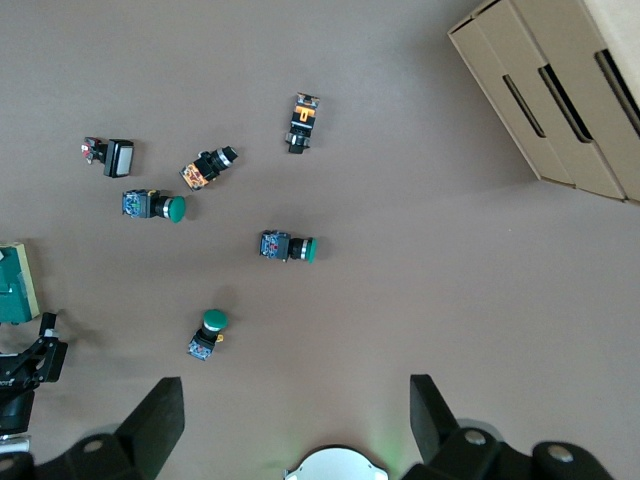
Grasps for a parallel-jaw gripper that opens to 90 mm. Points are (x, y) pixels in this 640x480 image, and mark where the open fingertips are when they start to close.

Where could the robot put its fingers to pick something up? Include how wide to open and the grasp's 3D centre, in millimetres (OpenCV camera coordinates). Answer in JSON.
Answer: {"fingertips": [[108, 134], [112, 182]], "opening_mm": 65, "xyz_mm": [-296, -116, 537]}

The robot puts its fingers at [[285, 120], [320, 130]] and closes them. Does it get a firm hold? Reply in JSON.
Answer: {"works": true}

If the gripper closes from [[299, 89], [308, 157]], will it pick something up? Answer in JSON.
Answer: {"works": true}

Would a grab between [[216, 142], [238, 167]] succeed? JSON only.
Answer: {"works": true}

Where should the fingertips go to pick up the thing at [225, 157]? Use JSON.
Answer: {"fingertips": [[197, 147], [224, 180]]}

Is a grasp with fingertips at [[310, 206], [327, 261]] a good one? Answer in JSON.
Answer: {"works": false, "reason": "slips"}

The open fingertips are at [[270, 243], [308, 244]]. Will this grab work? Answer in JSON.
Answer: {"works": false, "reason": "too_narrow"}

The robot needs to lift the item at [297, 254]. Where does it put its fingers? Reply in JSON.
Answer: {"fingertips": [[286, 261], [291, 225]]}

